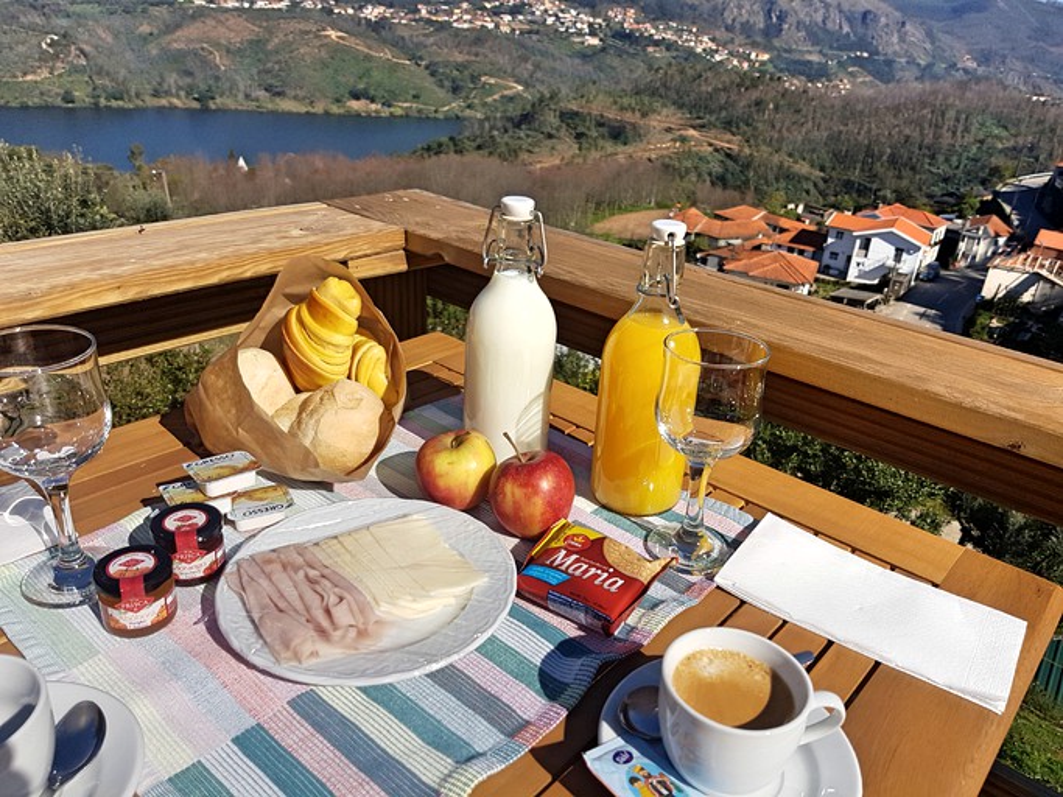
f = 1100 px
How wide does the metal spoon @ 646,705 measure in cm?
about 3.3 centimetres
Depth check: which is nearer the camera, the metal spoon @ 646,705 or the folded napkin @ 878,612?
the metal spoon
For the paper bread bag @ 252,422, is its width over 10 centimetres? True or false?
true
